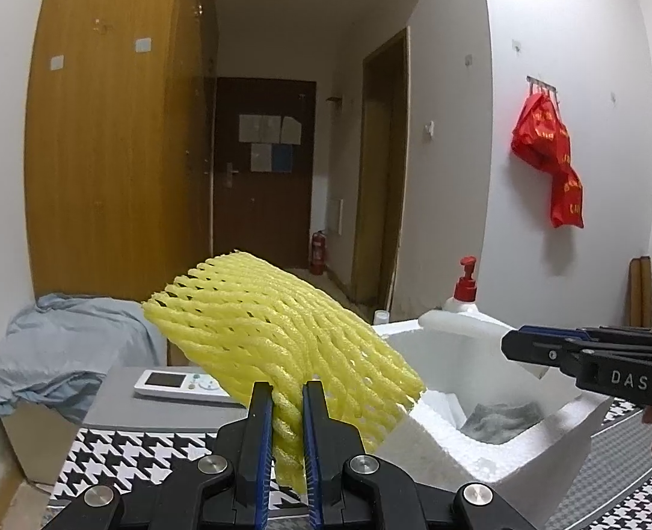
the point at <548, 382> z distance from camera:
25.4 cm
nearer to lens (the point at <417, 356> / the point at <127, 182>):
the point at <417, 356>
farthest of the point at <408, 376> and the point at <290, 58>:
the point at <290, 58>
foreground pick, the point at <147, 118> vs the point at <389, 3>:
the point at <147, 118>
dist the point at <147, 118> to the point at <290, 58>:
291.7 cm
